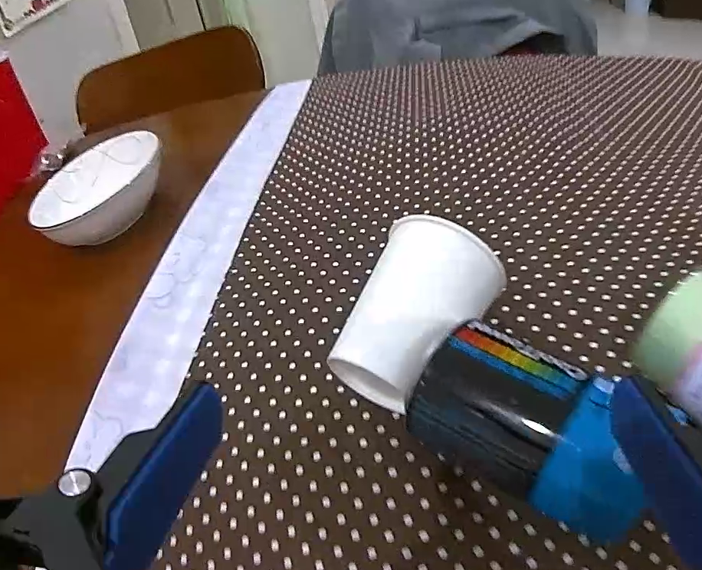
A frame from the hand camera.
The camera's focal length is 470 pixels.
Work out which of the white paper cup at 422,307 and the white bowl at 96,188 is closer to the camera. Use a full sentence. Between the white paper cup at 422,307 and the white bowl at 96,188, the one more in the foreground is the white paper cup.
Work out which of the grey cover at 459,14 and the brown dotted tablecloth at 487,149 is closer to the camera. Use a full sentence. Between the grey cover at 459,14 and the brown dotted tablecloth at 487,149, the one more in the foreground is the brown dotted tablecloth.
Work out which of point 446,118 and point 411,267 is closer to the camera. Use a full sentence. Between point 446,118 and point 411,267, the one more in the foreground is point 411,267.
